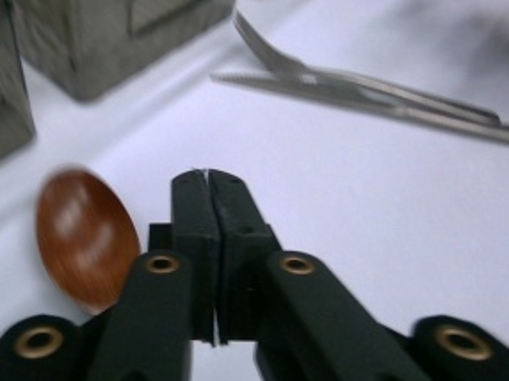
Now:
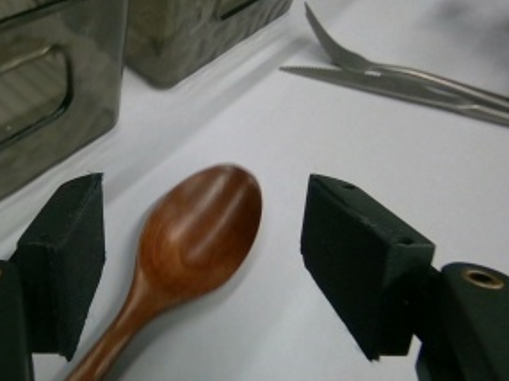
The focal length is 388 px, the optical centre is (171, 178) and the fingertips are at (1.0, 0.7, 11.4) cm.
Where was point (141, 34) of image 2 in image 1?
[57, 52]
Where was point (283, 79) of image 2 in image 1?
[213, 89]
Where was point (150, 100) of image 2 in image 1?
[71, 115]
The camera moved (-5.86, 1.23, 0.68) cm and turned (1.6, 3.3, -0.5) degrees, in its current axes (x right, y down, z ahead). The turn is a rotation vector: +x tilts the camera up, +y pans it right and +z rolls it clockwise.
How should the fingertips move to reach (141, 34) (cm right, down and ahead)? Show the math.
Same point in image 1: (57, 52)
Lens distortion: small
Corrected for the turn = (57, 52) rotated by (-1.6, -3.3, 0.5) degrees = (34, 61)
Disparity in x = 34 - 141 = -107 px
Pixels from centre = 34 - 171 = -137 px
Depth = (focal length × move right - pixels from centre × move ahead) / disparity = (388 × (-5.86) - (-137) × 0.68) / (-107) = (-2273.68 - (-93.16)) / (-107) = -2180.52 / (-107) = 20.4 cm
Right of the camera = (x - centre x) × depth / focal length = (141 - 171) × 20.4 / 388 = -1.6 cm
Down from the camera = (y - centre y) × depth / focal length = (34 - 178) × 20.4 / 388 = -7.6 cm
From the fingertips = (right, down, depth) - fingertips = (-1.6, -7.6, 20.4) - (1.0, 0.7, 11.4) = (-2.6, -8.3, 9.0) cm
Is that point where the fingertips would close? no
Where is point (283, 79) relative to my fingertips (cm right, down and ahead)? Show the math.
Same point in image 1: (213, 89)
Lens distortion: small
Corrected for the turn = (213, 89) rotated by (-1.6, -3.3, 0.5) degrees = (191, 101)
Disparity in x = 191 - 283 = -92 px
Pixels from centre = 191 - 171 = 20 px
Depth = (focal length × move right - pixels from centre × move ahead) / disparity = (388 × (-5.86) - 20 × 0.68) / (-92) = (-2273.68 - 13.6) / (-92) = -2287.28 / (-92) = 24.9 cm
Right of the camera = (x - centre x) × depth / focal length = (283 - 171) × 24.9 / 388 = 7.2 cm
Down from the camera = (y - centre y) × depth / focal length = (79 - 178) × 24.9 / 388 = -6.4 cm
From the fingertips = (right, down, depth) - fingertips = (7.2, -6.4, 24.9) - (1.0, 0.7, 11.4) = (6.2, -7.1, 13.5) cm
Is that point where the fingertips would close? no
